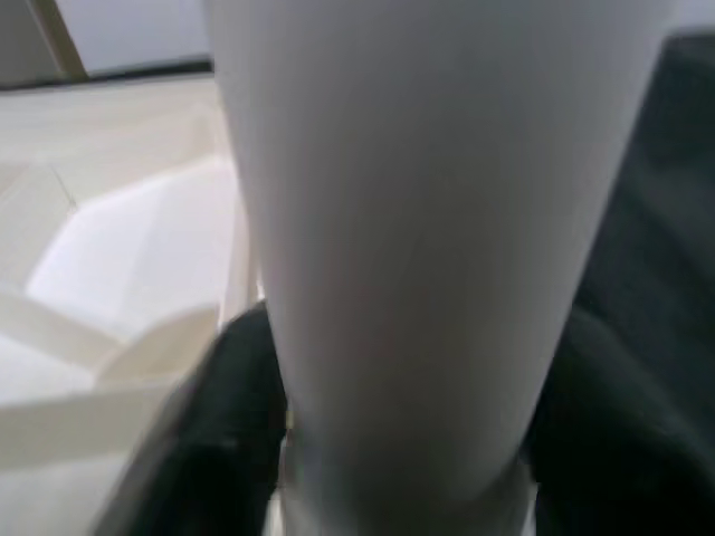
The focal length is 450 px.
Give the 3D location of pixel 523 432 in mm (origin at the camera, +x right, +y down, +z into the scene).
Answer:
(22, 23, 60)

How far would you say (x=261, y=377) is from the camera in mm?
62

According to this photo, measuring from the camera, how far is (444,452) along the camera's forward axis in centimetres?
5.6

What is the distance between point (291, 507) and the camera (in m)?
0.071

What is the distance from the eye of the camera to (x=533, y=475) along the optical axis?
62 mm

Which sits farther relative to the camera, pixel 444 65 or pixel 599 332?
pixel 599 332

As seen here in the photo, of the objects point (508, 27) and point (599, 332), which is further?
point (599, 332)

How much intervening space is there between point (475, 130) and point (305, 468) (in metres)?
0.051

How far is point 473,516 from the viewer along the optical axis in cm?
6.2

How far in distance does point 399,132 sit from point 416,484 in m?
0.044

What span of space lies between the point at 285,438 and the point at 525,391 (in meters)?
0.034

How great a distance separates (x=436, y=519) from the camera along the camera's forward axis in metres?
0.062

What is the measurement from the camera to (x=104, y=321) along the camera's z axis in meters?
0.247

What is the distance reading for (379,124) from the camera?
0.047 metres

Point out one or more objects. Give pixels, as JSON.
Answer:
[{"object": "leg", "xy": [436, 223]}]

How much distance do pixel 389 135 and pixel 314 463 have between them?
0.149ft

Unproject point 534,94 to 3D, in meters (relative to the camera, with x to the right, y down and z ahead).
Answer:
(0.018, -0.017, 0.046)
